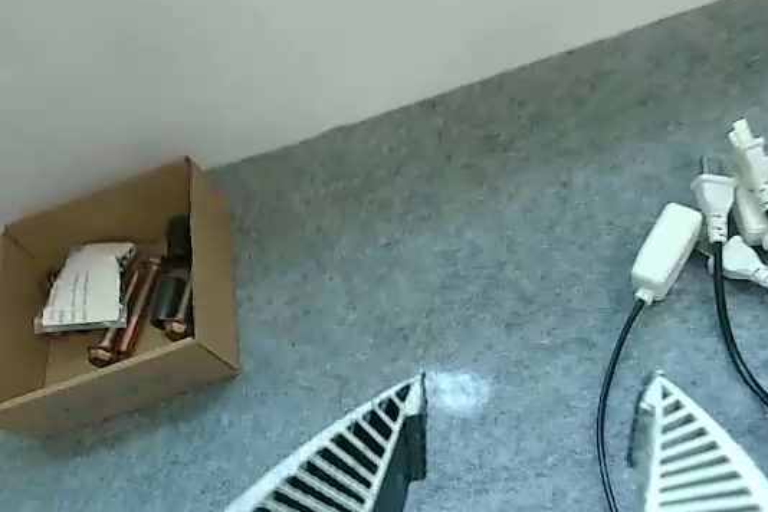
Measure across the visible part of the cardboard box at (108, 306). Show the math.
True span ≈ 16.7 cm
Edges: (73, 201), (143, 406)
Span in pixels = √((143 − 73)² + (406 − 201)²) = 217 px
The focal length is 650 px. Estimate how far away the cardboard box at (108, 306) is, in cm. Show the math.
Depth = focal length × true span / span in pixels = 650 × 16.7 / 217 = 50.0 cm
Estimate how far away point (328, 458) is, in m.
0.107
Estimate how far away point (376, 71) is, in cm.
49.5
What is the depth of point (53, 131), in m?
0.490
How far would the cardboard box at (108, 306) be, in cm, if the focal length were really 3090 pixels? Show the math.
Depth = focal length × true span / span in pixels = 3090 × 16.7 / 217 = 237.8 cm
